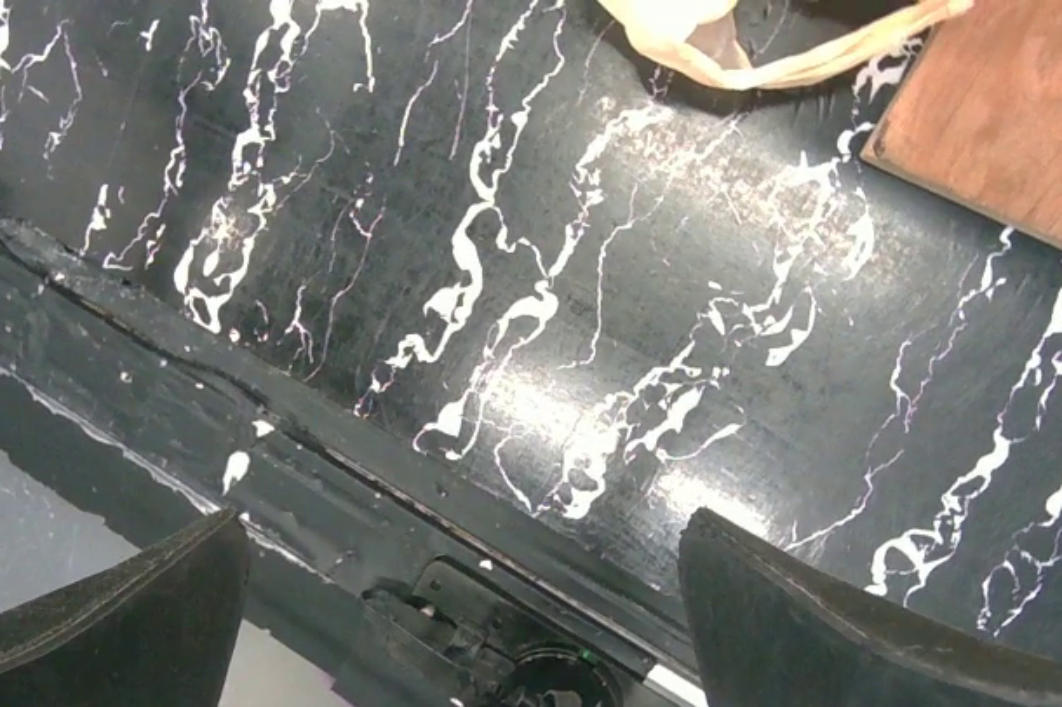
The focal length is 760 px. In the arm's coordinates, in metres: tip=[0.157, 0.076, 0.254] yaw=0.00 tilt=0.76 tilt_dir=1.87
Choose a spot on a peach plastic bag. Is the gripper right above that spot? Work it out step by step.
Peach plastic bag: pixel (667, 35)
Where the gripper would land: (594, 389)
Gap right in the image ≈ 0.033 m
Gap up in the image ≈ 0.145 m
Image right, in the arm's axes = (cos(yaw), sin(yaw)) = (cos(0.00), sin(0.00)) = (1.000, 0.000)
Image up, in the arm's axes = (-sin(yaw), cos(yaw)) = (0.000, 1.000)
Move = gap right * image right + gap up * image up = 0.033 * (1.000, 0.000) + 0.145 * (0.000, 1.000) = (0.033, 0.145) m
New position = tip + move = (0.157, 0.076) + (0.033, 0.145) = (0.190, 0.221) m
Length of the move = sqrt(0.033^2 + 0.145^2) = 0.149 m
Lined up (within 0.02 m)? 0.149 >= 0.02, so no
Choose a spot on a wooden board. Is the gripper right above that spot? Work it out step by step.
Wooden board: pixel (1047, 117)
Where the gripper would land: (594, 389)
Gap right in the image ≈ 0.184 m
Gap up in the image ≈ 0.118 m
Image right, in the arm's axes = (cos(yaw), sin(yaw)) = (cos(0.00), sin(0.00)) = (1.000, 0.000)
Image up, in the arm's axes = (-sin(yaw), cos(yaw)) = (0.000, 1.000)
Move = gap right * image right + gap up * image up = 0.184 * (1.000, 0.000) + 0.118 * (0.000, 1.000) = (0.184, 0.118) m
New position = tip + move = (0.157, 0.076) + (0.184, 0.118) = (0.341, 0.194) m
Length of the move = sqrt(0.184^2 + 0.118^2) = 0.219 m
Lined up (within 0.02 m)? 0.219 >= 0.02, so no
